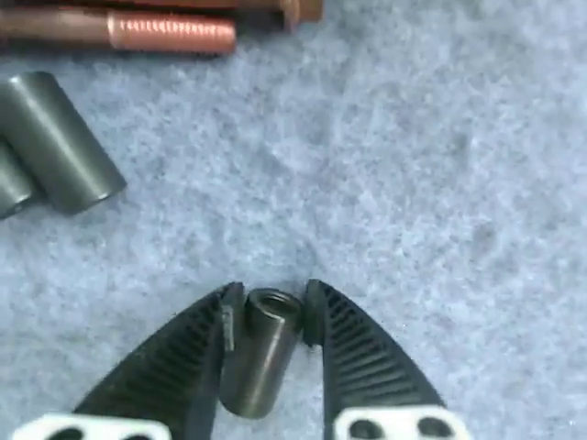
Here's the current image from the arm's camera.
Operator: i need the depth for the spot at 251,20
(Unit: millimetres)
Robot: 119
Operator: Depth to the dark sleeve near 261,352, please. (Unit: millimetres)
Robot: 114
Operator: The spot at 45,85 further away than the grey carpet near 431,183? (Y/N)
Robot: N
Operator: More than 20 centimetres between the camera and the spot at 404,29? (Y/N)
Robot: N
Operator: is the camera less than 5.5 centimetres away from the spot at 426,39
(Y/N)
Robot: N
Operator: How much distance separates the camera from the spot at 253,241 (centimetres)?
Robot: 13.2
